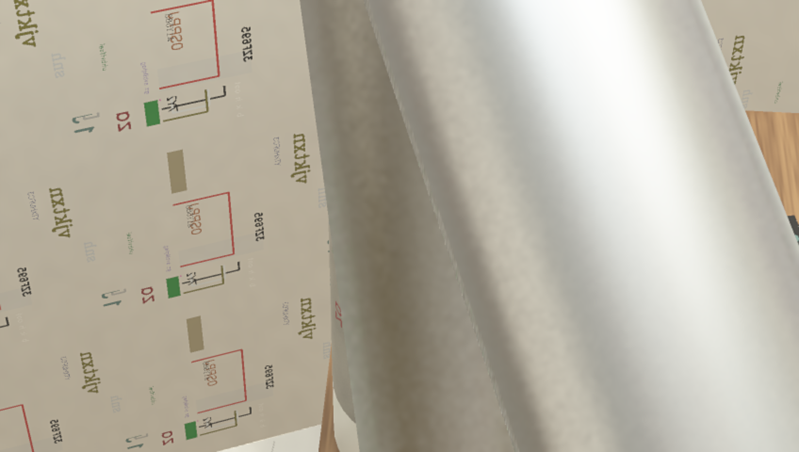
- deeper of the spot at [247, 261] and the spot at [790, 218]: The spot at [247, 261]
- larger camera distance the spot at [481, 93] or the spot at [31, 1]: The spot at [31, 1]
- camera-to-spot at [660, 202] distance: 345 millimetres
